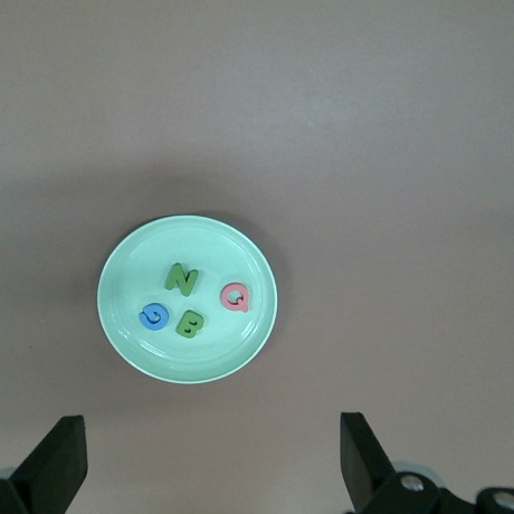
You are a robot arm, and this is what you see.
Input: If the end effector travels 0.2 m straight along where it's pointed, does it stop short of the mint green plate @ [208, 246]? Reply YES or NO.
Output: YES.
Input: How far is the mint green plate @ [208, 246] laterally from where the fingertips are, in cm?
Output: 2.3 cm to the left.
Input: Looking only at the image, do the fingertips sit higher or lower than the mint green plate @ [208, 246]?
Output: Lower.
